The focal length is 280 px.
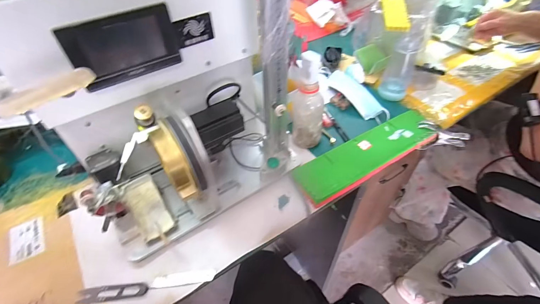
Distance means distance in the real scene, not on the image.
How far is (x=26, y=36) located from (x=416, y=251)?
4.469 feet

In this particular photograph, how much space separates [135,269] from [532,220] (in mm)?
1009

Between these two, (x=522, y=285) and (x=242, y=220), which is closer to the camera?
(x=242, y=220)

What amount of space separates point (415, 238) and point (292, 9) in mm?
1110

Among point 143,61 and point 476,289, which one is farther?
point 476,289

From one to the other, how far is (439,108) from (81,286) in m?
0.817

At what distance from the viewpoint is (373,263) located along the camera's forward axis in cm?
113.2

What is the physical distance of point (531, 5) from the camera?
981mm

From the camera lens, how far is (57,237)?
48.3cm

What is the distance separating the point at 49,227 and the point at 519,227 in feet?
3.826

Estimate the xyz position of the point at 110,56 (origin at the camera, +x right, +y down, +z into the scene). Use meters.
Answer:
(-0.212, -0.127, 0.365)

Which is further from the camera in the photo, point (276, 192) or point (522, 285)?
point (522, 285)

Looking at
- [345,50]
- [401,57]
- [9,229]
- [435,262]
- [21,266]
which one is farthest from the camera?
[435,262]

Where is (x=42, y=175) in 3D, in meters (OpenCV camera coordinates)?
(-0.486, 0.051, 0.589)

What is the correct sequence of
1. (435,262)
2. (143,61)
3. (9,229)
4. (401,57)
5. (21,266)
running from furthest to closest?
(435,262) → (401,57) → (9,229) → (21,266) → (143,61)

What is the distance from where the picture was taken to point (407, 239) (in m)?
1.213

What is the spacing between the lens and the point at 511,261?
3.391 ft

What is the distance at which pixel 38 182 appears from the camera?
0.580 meters

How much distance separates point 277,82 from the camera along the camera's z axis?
0.452m

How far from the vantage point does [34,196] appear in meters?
0.542

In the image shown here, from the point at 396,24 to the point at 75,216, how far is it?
2.681 ft

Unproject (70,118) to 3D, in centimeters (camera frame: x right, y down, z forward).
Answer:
(-28.2, -4.7, 38.9)

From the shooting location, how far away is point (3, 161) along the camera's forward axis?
1.938ft
